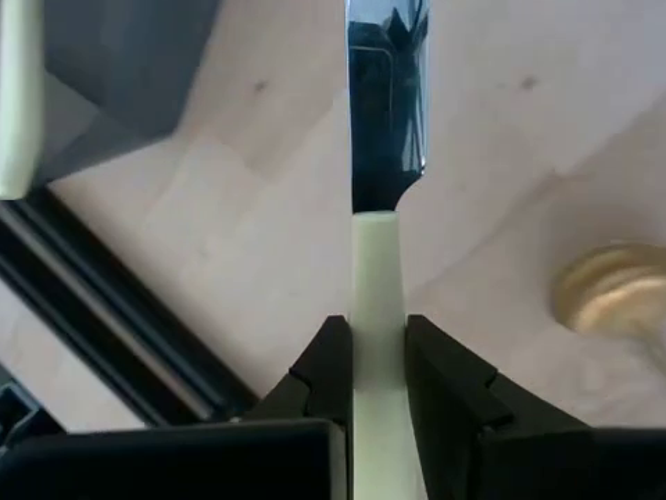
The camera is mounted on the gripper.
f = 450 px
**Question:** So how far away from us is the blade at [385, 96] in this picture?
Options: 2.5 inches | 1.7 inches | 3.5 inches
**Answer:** 3.5 inches

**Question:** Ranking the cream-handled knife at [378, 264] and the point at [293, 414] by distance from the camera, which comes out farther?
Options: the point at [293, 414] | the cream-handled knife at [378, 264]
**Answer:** the cream-handled knife at [378, 264]

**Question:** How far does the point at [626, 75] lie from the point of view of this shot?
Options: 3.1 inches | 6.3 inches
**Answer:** 6.3 inches

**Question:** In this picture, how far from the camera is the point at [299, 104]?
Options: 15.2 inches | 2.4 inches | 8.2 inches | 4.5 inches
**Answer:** 8.2 inches

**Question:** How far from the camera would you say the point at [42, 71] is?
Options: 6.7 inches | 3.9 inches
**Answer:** 6.7 inches

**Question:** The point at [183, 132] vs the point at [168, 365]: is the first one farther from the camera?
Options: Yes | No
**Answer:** No

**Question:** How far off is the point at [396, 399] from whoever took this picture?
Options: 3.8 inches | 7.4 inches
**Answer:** 3.8 inches

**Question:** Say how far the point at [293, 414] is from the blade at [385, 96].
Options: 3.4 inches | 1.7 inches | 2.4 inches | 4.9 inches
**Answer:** 2.4 inches

